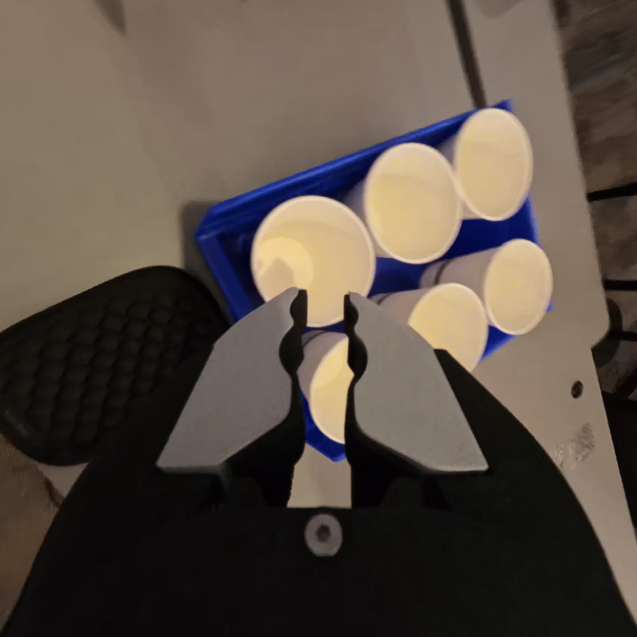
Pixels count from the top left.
**Estimate the distance between the camera and the spot at column 213, row 121. Report lengths in mm.**
I'd say 283 millimetres.

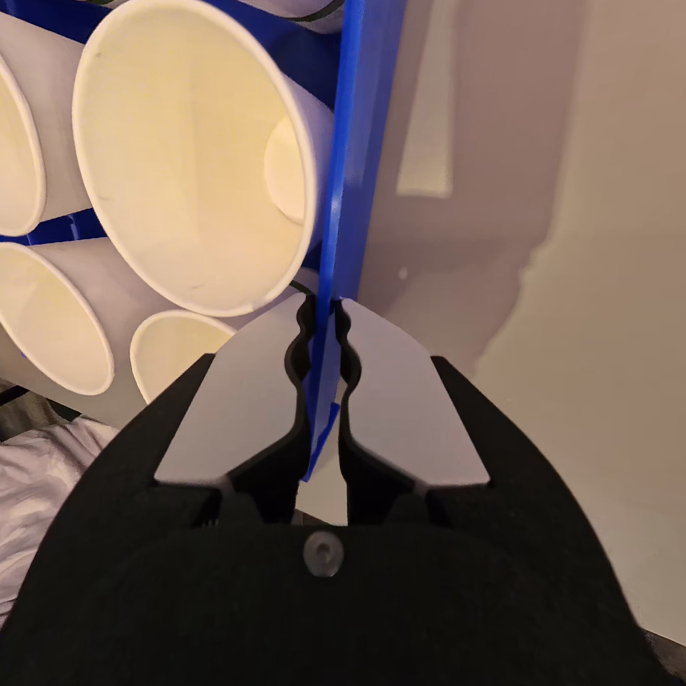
**Estimate the distance between the camera and the spot at column 619, row 120. Report lengths in mm.**
I'd say 142 millimetres.

